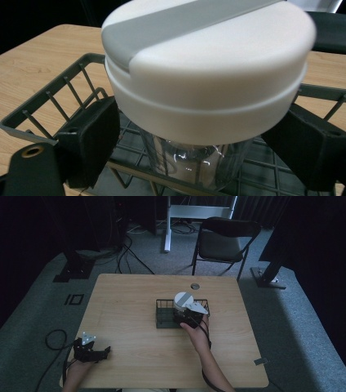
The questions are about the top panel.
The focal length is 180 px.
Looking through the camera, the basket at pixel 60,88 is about 0.145 metres away.
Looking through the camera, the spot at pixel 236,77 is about 0.043 metres away.
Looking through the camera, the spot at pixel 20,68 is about 0.346 metres away.
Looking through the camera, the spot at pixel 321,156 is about 0.062 metres away.
